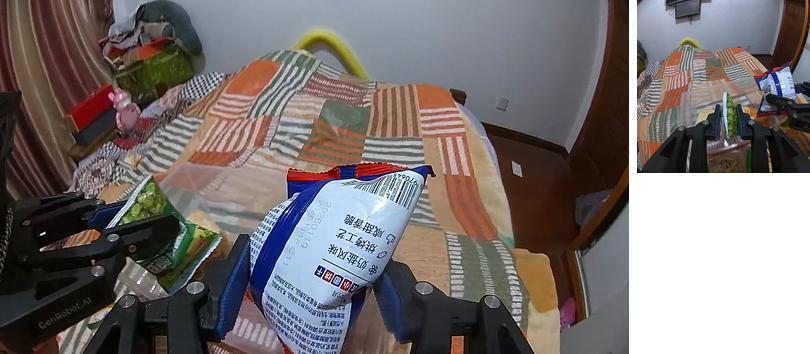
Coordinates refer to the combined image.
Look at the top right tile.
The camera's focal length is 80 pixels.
How much distance separates the camera from the green pea snack packet near column 729, row 117? -> 0.091 meters
Checking: how far is pixel column 761, row 40 from my camera right now? -> 1.580 meters
Is it more than 0.63 meters from the camera to pixel column 719, row 40? True or false? -> true
For the bag near column 778, row 85 and pixel column 792, row 44, whose distance to the camera is larger? -> pixel column 792, row 44
Please report the distance between the lens and the orange-label packet near column 750, row 111. -> 0.201 meters
Estimate the real-world distance between the orange-label packet near column 750, row 111 and the pale packet near column 703, row 113. -> 0.121 meters
Can you tell if the patchwork quilt near column 682, row 74 is closer to the camera than the pale packet near column 703, row 113? True or false? -> false
